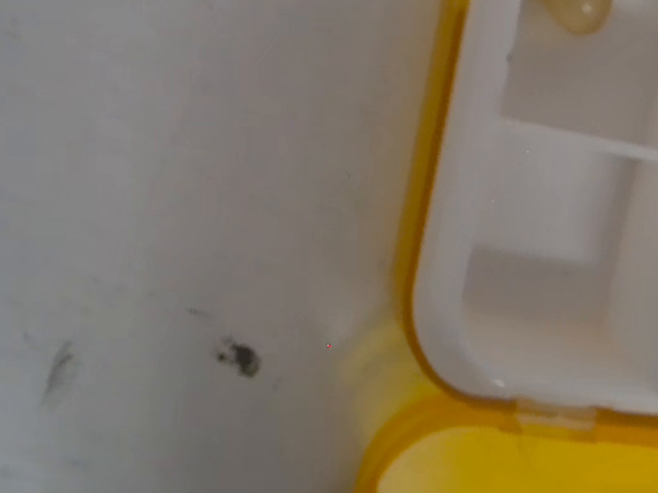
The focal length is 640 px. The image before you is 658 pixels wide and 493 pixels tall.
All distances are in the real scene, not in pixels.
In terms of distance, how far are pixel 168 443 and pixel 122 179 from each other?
36 mm

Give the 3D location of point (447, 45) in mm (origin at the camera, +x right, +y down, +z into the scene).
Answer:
(16, -26, 86)

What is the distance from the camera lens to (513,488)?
0.337 ft

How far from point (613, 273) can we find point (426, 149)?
0.114 feet

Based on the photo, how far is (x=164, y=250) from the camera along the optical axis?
87 millimetres

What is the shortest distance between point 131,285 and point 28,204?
0.016 m

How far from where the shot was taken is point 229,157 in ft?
0.281

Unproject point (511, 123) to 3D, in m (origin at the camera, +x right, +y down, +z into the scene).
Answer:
(0.025, -0.016, 0.086)

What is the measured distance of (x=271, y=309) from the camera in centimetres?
9.2

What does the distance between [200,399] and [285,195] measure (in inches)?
1.19

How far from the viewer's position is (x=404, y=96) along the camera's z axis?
87 mm

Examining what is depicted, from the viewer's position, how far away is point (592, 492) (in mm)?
105

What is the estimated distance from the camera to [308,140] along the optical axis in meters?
0.087

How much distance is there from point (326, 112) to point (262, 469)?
0.050 meters

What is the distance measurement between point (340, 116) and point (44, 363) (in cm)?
5.1

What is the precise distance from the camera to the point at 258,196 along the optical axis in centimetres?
8.8

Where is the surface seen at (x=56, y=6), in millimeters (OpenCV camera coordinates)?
(-34, -28, 78)

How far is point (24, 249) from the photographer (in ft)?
0.277
